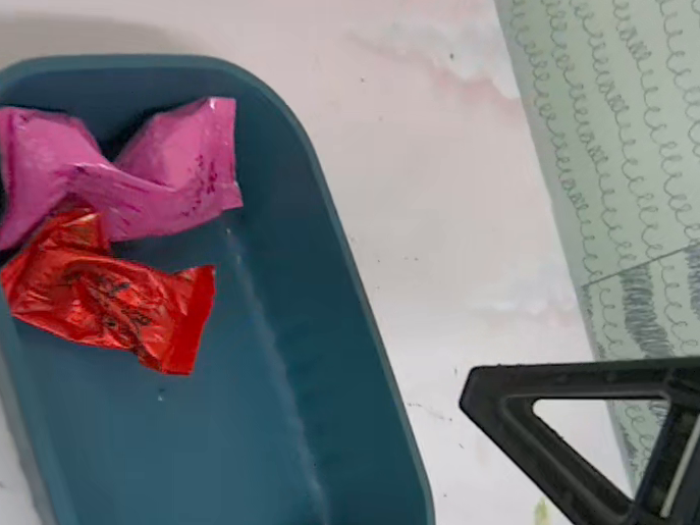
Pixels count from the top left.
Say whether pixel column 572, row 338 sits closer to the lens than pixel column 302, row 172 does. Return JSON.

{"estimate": false}

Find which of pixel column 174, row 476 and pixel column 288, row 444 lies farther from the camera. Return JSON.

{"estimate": "pixel column 288, row 444"}

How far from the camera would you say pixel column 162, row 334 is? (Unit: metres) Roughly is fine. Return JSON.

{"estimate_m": 0.28}

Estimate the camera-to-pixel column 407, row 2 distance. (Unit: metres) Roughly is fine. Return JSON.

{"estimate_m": 0.54}

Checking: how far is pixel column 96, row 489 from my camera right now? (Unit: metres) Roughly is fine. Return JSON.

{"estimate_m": 0.27}

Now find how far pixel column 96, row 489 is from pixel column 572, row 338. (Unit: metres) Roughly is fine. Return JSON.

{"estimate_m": 0.39}

